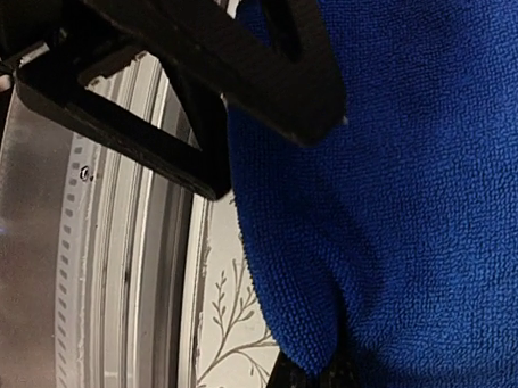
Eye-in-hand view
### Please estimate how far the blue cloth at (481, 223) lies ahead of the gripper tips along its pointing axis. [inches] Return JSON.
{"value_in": 0.4}

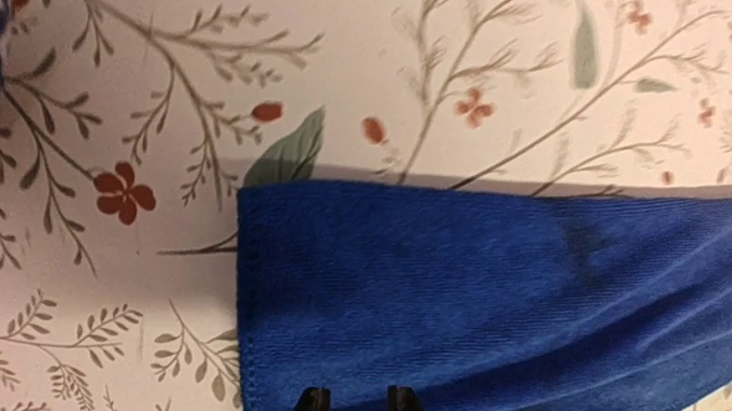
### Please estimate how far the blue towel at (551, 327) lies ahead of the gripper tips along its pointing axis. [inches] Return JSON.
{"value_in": 1.8}

